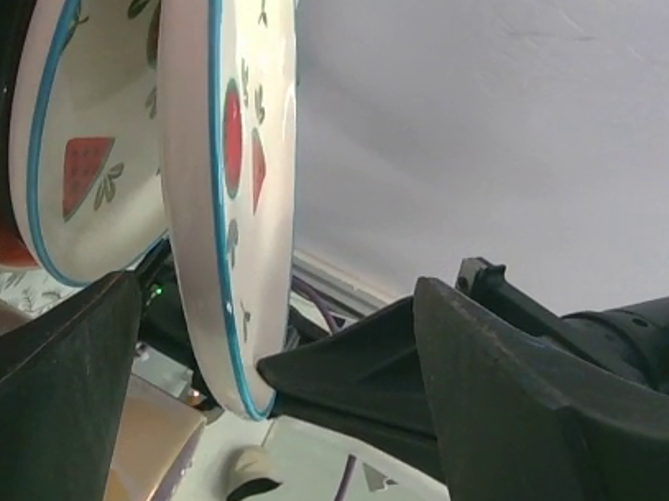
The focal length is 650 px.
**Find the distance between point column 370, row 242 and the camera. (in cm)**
80.7 cm

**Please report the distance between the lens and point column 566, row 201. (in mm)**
652 mm

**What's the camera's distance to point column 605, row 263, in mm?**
694 mm

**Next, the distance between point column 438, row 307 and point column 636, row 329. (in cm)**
18.4 cm

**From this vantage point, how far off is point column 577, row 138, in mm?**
595 mm

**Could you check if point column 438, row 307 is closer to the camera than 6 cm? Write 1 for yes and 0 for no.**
0

